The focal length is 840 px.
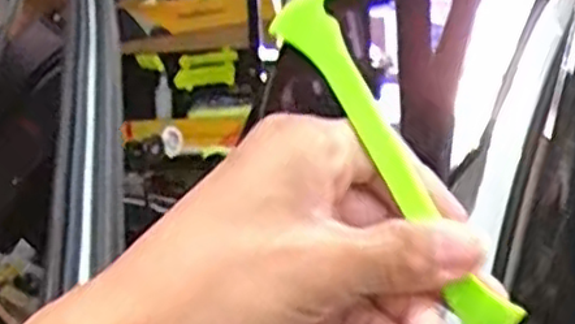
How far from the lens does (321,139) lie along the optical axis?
0.256m

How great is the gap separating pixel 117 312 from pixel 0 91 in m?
1.370

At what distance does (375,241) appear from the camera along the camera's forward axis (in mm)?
244

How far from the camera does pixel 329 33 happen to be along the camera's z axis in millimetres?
271

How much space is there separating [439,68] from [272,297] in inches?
38.31

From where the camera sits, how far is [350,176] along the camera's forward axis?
26.5cm

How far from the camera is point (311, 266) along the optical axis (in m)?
0.228

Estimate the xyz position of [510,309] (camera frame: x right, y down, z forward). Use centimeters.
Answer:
(7.0, 4.6, 25.9)

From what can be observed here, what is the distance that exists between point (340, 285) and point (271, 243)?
0.024 metres

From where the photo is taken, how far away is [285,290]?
0.735ft

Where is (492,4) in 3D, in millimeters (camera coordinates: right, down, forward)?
(655, -503, 2653)

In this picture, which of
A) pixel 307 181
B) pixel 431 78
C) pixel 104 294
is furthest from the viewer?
pixel 431 78

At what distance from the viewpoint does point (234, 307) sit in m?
0.218

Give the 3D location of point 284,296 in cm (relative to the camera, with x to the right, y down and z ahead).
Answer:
(-0.1, 3.6, 22.3)

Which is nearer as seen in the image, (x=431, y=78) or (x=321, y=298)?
(x=321, y=298)

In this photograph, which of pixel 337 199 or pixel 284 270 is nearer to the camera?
pixel 284 270

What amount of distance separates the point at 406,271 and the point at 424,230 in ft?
0.044

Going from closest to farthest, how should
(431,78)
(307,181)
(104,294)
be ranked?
(104,294) < (307,181) < (431,78)

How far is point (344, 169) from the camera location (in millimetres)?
261

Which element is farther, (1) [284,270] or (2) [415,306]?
(2) [415,306]

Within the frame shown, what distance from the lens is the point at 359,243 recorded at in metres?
0.240

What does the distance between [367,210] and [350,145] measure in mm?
27
